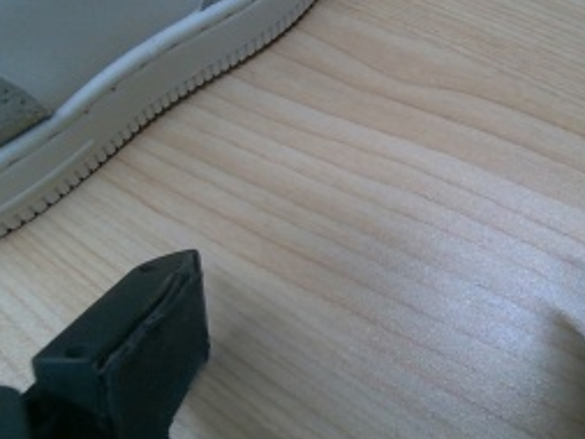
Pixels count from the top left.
What's the 3D distance point [91, 35] to point [77, 155]?
Options: 53 mm | 28 mm
Answer: 28 mm
Say whether point [91, 35] sits closer to the lens than point [454, 12] does.
Options: Yes | No
Answer: Yes
Estimate the distance from the camera to point [417, 322].
Options: 168 mm | 102 mm
Answer: 102 mm
Please verify whether the lens is less than 50 mm from point [343, 303].
Options: No | Yes
Answer: No
Is point [237, 35] in front of point [5, 116], as seen from the camera?
Options: Yes | No
Answer: No
